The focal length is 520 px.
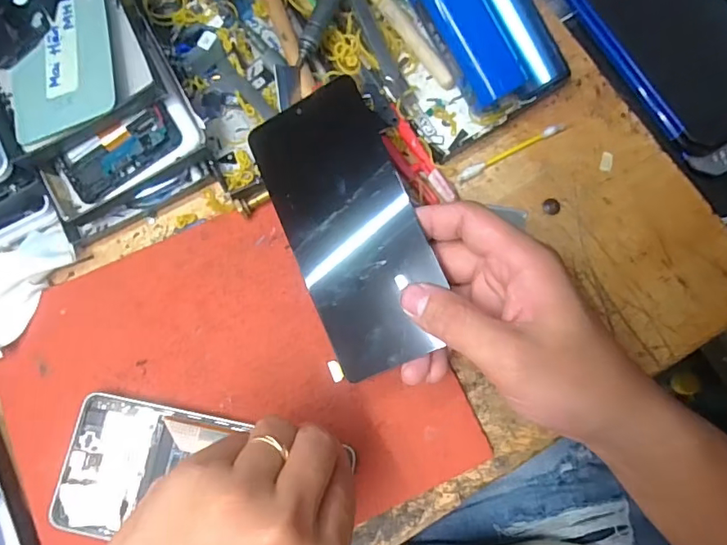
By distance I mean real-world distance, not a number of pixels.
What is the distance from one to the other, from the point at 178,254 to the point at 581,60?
11.46 inches

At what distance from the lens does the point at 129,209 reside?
13.01 inches

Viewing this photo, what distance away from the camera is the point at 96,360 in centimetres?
31.0

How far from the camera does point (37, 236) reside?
328 millimetres

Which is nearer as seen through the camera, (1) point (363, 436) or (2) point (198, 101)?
(1) point (363, 436)

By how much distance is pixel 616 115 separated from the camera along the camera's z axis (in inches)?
13.14

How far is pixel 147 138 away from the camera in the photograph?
302mm

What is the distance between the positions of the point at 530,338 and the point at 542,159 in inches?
5.83

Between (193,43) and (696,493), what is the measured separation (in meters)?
0.385

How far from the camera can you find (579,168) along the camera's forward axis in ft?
1.079

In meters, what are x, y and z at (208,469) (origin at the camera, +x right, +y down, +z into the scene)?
(-0.063, 0.080, 0.210)

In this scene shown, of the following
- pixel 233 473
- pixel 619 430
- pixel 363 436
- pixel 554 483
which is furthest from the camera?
pixel 554 483

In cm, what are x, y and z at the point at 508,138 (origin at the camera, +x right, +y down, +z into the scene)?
(9.4, -8.6, 33.5)

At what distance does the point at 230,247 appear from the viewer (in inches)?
12.73

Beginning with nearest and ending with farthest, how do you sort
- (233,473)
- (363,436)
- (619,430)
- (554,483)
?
(233,473)
(619,430)
(363,436)
(554,483)

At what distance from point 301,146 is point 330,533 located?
197mm

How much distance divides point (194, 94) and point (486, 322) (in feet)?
0.781

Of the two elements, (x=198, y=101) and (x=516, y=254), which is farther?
(x=198, y=101)

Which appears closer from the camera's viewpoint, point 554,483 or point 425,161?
point 425,161

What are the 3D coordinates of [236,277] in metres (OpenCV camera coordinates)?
(-0.078, 0.003, 0.319)

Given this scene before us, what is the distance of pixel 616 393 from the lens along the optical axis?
23.1 cm

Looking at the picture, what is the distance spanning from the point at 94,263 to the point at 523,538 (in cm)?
37.3

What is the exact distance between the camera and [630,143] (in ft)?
1.081
